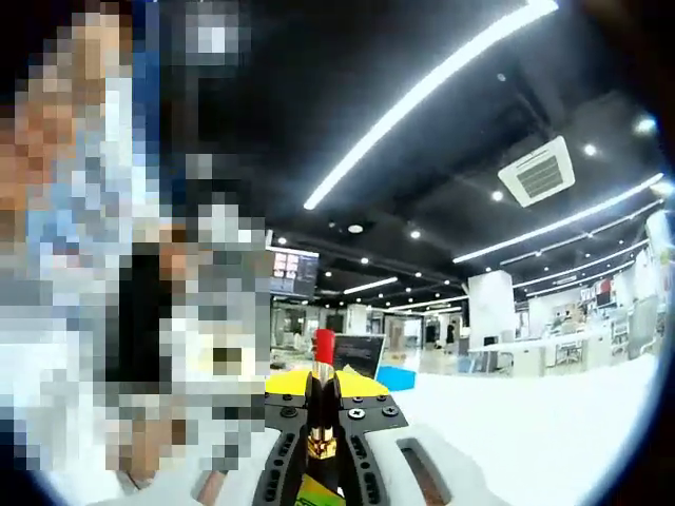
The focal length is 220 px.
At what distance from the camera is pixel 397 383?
2.623 feet
